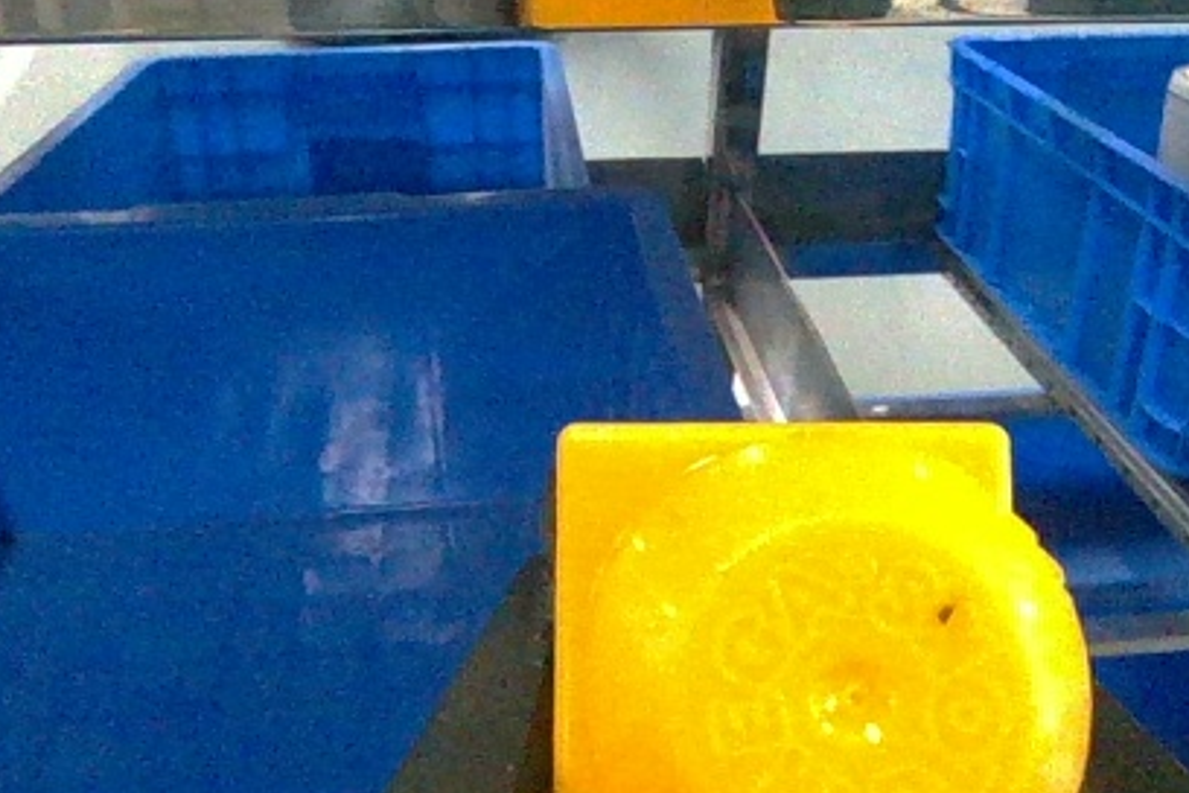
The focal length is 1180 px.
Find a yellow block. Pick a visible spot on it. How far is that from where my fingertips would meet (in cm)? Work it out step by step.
Where the fingertips would meet: pixel (744, 601), depth ≈ 10.0 cm
Yellow block: pixel (823, 672), depth ≈ 6.4 cm
Ahead = object depth - fingertip depth = 6.4 - 10.0 = -3.6 cm
Right of the fingertips ≈ 0.1 cm
Down from the fingertips ≈ -0.4 cm
Total distance = sqrt(ahead^2 + right^2 + down^2) = sqrt((-3.6)^2 + 0.1^2 + (-0.4)^2) = 3.6 cm
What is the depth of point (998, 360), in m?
0.940
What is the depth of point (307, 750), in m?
0.481
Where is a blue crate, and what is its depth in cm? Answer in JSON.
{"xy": [103, 534], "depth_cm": 58.7}
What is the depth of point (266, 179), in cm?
94.3
